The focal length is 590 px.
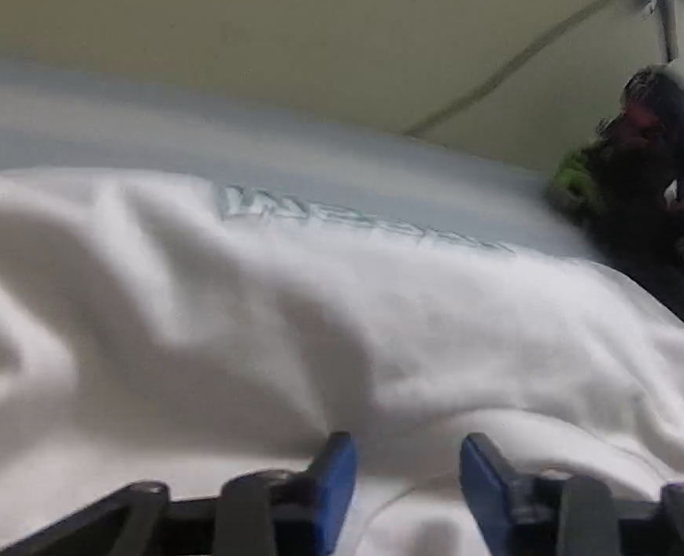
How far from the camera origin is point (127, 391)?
5.40 inches

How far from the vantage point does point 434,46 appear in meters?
0.439

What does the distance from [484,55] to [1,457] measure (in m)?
0.458

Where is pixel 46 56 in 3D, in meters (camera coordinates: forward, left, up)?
(0.337, 0.201, 0.148)

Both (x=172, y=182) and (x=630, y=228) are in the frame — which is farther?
(x=630, y=228)

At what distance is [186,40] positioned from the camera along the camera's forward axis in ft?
1.216

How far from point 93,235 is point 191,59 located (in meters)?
0.291

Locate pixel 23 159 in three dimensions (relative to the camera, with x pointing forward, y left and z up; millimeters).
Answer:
(238, 148, 55)

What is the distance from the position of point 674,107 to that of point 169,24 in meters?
0.391

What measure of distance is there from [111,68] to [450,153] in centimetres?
27.1

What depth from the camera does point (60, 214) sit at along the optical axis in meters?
0.128

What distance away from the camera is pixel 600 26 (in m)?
0.469

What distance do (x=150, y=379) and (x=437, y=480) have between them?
0.082 m

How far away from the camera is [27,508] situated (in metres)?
0.111

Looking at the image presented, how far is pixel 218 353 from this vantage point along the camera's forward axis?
14.3 cm

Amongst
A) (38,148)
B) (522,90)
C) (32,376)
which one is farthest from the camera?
(522,90)

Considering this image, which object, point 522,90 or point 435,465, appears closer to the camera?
point 435,465

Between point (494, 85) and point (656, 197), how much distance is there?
174 millimetres

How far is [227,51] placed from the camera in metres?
0.387

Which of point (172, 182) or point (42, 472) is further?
point (172, 182)

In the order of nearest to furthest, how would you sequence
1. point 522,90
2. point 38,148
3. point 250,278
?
point 250,278 < point 38,148 < point 522,90

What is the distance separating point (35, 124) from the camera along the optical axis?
0.267 m

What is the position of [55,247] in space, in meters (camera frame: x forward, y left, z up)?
(0.128, 0.068, 0.008)
